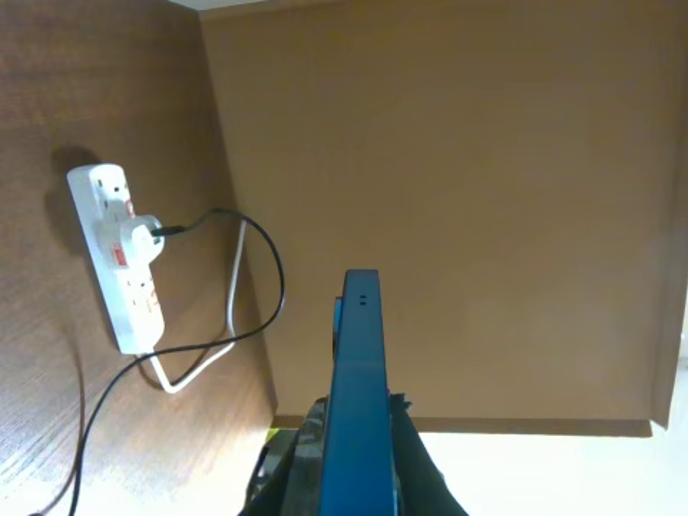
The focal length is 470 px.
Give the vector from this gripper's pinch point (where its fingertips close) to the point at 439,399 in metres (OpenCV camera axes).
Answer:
(0.193, 0.257, 0.854)

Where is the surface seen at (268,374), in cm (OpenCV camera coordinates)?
(-15.8, 24.8, 99.7)

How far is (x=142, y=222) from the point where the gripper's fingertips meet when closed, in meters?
0.447

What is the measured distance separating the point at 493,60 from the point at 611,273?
0.414 meters

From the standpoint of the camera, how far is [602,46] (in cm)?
68.0

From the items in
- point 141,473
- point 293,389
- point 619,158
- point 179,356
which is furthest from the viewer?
point 293,389

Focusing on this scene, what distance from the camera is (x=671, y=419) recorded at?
830 millimetres

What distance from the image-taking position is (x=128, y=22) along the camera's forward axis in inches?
23.15

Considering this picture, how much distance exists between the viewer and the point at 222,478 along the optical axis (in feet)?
2.456

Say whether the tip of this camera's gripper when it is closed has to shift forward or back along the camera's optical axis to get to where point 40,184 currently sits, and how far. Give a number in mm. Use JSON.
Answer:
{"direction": "forward", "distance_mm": 340}

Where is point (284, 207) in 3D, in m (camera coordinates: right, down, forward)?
(-0.109, -0.094, 0.870)

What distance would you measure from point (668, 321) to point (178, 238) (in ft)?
2.702

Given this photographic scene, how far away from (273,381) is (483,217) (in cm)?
56.5

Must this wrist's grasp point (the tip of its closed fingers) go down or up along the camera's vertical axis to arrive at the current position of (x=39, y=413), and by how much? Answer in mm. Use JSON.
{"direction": "down", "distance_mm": 101}

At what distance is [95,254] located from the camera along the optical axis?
48.8 cm

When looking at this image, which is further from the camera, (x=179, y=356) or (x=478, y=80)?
(x=478, y=80)

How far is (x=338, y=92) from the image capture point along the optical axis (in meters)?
0.779

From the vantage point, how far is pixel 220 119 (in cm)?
83.9

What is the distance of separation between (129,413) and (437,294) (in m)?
0.544

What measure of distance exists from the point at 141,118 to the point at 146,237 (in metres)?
0.200

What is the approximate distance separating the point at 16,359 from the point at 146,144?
314mm

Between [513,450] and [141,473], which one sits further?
[513,450]

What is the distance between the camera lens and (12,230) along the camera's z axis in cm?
40.1

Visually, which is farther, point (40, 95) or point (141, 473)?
point (141, 473)

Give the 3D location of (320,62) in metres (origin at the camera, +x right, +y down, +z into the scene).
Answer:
(-0.038, -0.323, 0.771)

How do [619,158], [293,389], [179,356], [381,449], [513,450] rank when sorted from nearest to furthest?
[381,449]
[179,356]
[619,158]
[293,389]
[513,450]

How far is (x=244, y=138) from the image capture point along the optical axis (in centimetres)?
84.2
